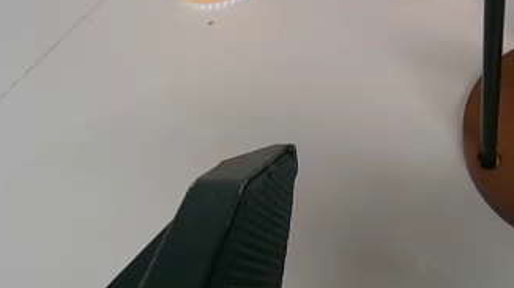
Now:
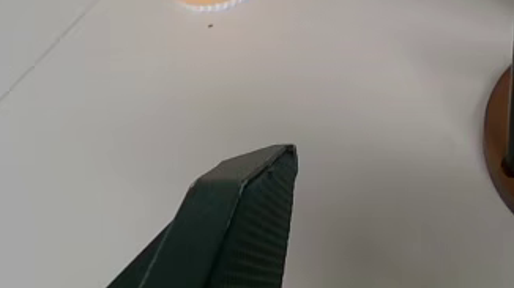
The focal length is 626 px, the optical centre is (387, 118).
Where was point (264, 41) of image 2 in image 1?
[260, 39]
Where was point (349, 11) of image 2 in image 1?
[341, 12]
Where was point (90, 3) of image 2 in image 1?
[97, 0]
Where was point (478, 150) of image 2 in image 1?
[458, 144]
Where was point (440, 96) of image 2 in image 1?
[425, 93]
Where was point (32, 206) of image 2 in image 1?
[37, 189]
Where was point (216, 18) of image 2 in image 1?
[216, 16]
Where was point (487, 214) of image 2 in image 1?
[465, 203]
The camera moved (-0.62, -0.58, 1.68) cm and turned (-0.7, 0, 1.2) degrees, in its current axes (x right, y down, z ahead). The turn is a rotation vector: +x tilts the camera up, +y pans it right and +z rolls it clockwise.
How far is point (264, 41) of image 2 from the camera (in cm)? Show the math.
Match in image 1: (260, 39)
Lens distortion: small
With the camera's turn undone = (260, 39) rotated by (0.7, 0, -1.2) degrees = (258, 34)
Disparity in y = 34 - 41 = -7 px, too small to triangulate
Depth ≈ 31.0 cm
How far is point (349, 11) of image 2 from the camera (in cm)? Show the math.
Match in image 1: (341, 12)
Lens distortion: small
With the camera's turn undone = (341, 12) rotated by (0.7, 0, -1.2) degrees = (339, 5)
Disparity in x = 339 - 349 = -10 px
Pixels from centre = 339 - 387 = -48 px
Depth = (focal length · move right - pixels from centre · move ahead) / disparity = (626 · (-0.62) - (-48) · 1.68) / (-10) = (-388.12 - (-80.64)) / (-10) = -307.48 / (-10) = 30.7 cm
